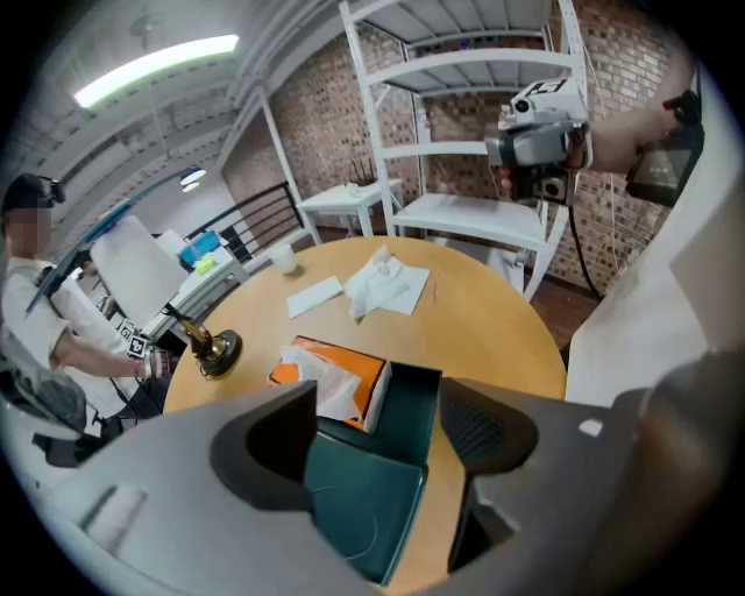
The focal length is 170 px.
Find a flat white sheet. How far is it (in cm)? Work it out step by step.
Position in the image: (316, 297)
Edges: (287, 309), (340, 283)
Apparent size = √((340 − 287)² + (309 − 283)²) = 59 px
Actual size ≈ 15.4 cm
Depth = focal length × actual size / apparent size = 170 × 15.4 / 59 = 44.4 cm
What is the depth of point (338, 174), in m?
2.032
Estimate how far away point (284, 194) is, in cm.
266.3
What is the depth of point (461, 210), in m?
1.024
